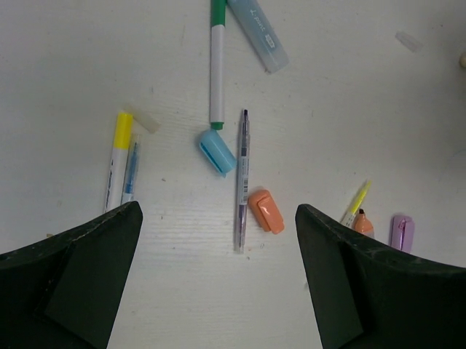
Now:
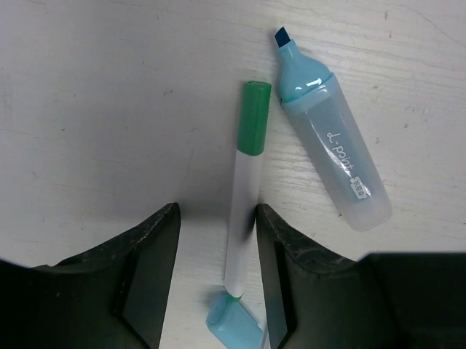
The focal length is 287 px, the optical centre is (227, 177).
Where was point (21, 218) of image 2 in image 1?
[76, 70]
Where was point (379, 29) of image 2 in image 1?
out of view
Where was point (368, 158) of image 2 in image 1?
[271, 28]
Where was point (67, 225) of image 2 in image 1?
[107, 75]
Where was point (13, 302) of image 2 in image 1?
on the gripper
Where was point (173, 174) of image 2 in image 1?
[175, 40]
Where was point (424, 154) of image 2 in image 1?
[296, 35]
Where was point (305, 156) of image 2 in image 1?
[240, 34]
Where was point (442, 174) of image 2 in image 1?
[307, 47]
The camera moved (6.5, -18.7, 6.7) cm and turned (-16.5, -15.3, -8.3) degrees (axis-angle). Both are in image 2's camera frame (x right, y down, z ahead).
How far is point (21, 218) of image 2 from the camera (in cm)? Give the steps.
Same point in image 1: (76, 70)
Lens distortion: small
With the camera's turn undone = (76, 70) rotated by (16.5, 15.3, 8.3) degrees = (171, -40)
Disparity in y = -40 − 218 = -258 px
Pixels from centre = -40 − 177 = -217 px
Depth = (focal length × move down − pixels from centre × move ahead) ÷ disparity = (287 × (-18.7) − (-217) × 6.7) ÷ (-258) = (-5366.9 − (-1453.9)) ÷ (-258) = -3913 ÷ (-258) = 15.2 cm
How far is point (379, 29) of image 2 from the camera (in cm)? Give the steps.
Same point in image 1: out of view, so can't triangulate
Depth ≈ 11.5 cm
